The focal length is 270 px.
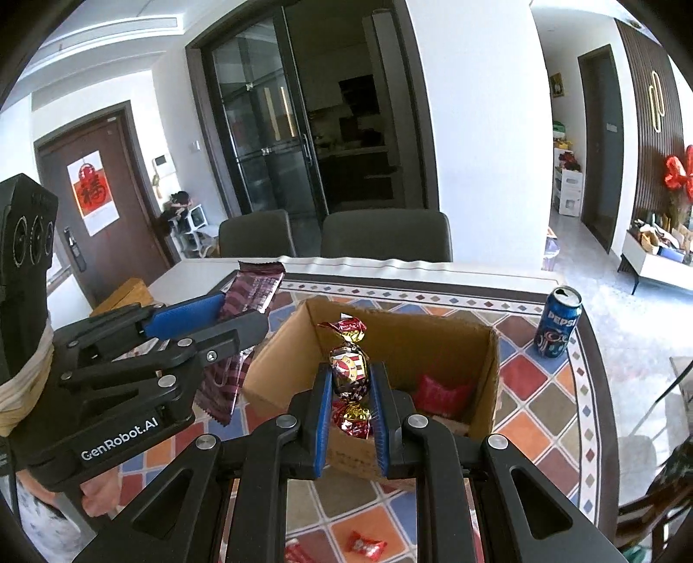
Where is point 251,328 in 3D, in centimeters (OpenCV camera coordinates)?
(-5.0, 1.5, 12.9)

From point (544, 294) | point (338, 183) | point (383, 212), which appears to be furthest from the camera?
point (338, 183)

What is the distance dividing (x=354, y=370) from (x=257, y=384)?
190 mm

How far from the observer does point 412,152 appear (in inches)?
50.19

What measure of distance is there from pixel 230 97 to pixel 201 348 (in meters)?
2.044

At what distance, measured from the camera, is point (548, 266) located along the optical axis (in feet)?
4.856

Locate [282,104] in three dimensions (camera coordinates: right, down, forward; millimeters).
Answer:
(-423, -1206, 1304)

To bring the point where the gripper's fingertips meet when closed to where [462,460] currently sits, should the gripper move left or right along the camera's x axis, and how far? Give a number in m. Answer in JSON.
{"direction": "right", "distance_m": 0.032}

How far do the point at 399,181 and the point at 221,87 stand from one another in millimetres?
1466

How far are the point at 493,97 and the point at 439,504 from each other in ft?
4.456

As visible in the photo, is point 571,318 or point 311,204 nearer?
point 571,318

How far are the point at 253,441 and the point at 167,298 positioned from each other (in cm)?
94.4

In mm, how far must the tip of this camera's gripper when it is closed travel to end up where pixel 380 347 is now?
199

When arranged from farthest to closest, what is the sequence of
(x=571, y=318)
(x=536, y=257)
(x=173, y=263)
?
(x=173, y=263) → (x=536, y=257) → (x=571, y=318)

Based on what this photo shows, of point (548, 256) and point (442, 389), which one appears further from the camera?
point (548, 256)

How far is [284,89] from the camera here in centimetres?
122.7

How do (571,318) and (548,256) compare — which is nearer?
(571,318)

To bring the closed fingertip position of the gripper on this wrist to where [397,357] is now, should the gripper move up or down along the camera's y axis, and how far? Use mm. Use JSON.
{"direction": "down", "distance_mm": 37}

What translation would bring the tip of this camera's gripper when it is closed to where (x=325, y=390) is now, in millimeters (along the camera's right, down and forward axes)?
(-11, -2, -33)

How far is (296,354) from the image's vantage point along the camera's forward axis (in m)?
0.328

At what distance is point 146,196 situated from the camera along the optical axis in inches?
65.02

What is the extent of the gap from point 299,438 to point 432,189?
4.428 ft

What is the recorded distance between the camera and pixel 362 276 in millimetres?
647

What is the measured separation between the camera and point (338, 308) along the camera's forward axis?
317 mm

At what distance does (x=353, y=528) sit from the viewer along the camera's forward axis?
0.221 metres

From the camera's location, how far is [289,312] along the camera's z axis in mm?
581

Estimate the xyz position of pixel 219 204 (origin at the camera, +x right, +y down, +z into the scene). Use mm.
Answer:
(-1035, -746, 1842)
